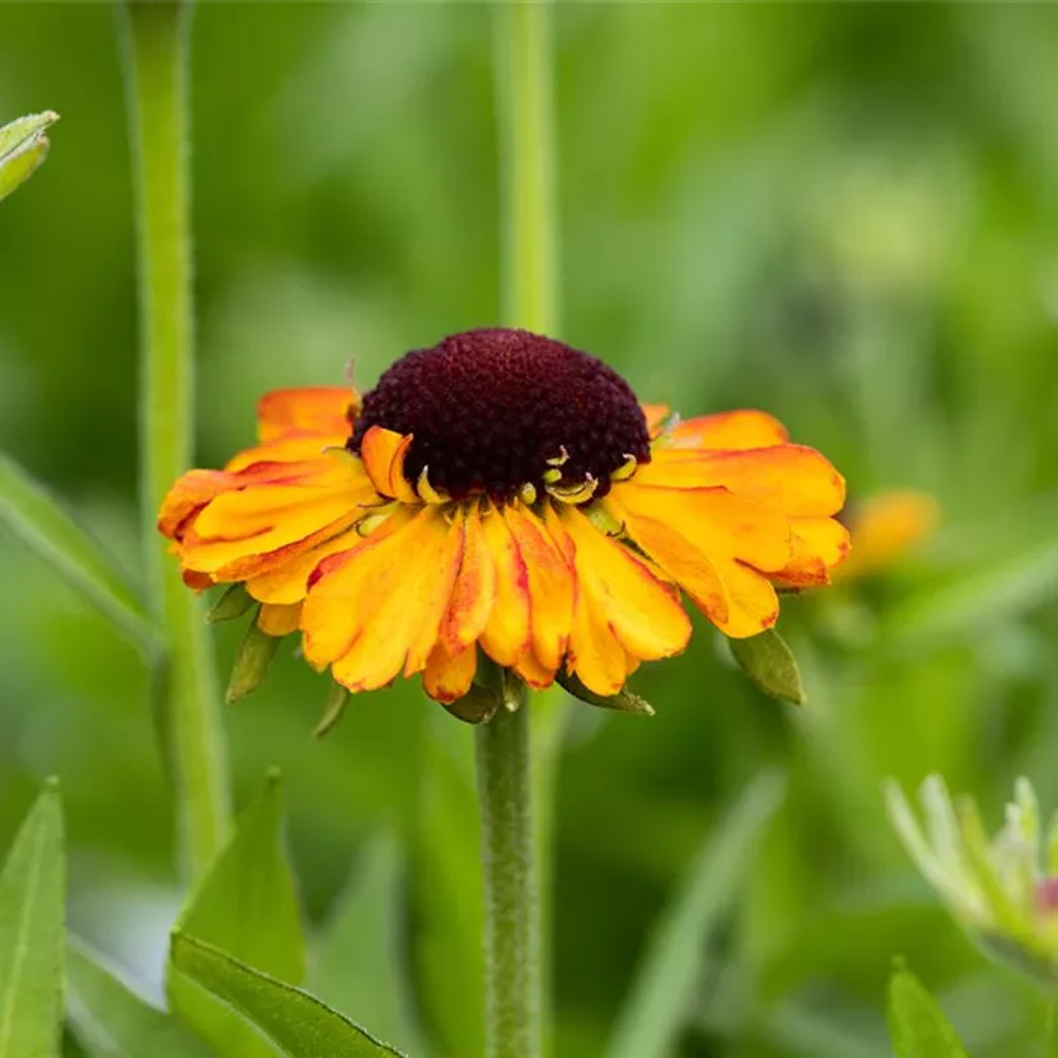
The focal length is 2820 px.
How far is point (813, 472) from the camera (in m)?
0.20
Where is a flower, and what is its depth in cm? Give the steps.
Pixel: (504, 517)
Edge pixels: (159, 523), (836, 523)
Span in the image = 836 − 159 = 677 px
True span ≈ 4.7 cm
Distance = focal length × true span / span in the image = 2820 × 4.7 / 677 = 19.6 cm
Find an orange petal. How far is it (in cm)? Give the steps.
Pixel: (753, 475)
Edge pixels: (641, 466), (844, 485)
Span in the image = √((844 − 641)² + (485 − 466)²) = 204 px
True span ≈ 1.4 cm
Distance = focal length × true span / span in the image = 2820 × 1.4 / 204 = 19.4 cm
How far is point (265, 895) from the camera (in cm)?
21.3
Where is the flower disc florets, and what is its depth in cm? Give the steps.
Pixel: (507, 416)
Edge pixels: (365, 401), (646, 428)
Span in the image = √((646 − 365)² + (428 − 401)²) = 282 px
True span ≈ 2.0 cm
Distance = focal length × true span / span in the image = 2820 × 2.0 / 282 = 20.0 cm
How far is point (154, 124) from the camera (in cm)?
23.2
